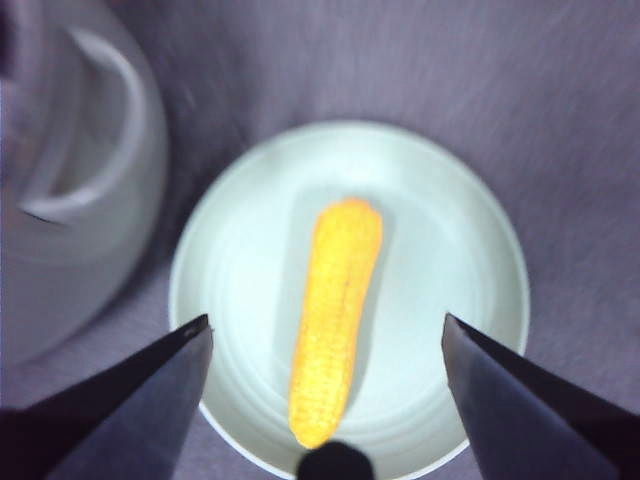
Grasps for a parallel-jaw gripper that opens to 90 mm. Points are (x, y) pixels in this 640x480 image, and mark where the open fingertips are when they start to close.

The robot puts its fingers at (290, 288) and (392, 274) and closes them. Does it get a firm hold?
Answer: Yes

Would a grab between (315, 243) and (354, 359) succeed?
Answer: No

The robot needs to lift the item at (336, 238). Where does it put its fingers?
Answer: [[286, 312], [377, 325]]

